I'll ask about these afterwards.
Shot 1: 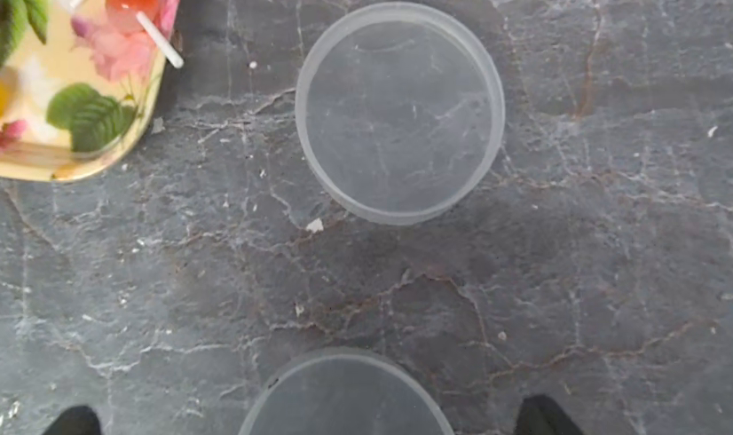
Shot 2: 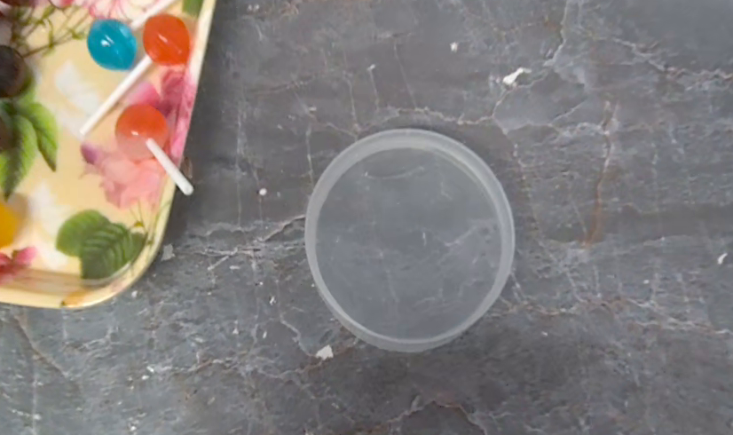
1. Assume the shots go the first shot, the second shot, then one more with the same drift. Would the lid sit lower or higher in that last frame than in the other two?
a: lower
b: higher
a
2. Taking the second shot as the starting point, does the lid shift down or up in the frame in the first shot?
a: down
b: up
b
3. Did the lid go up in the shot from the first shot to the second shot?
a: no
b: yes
a
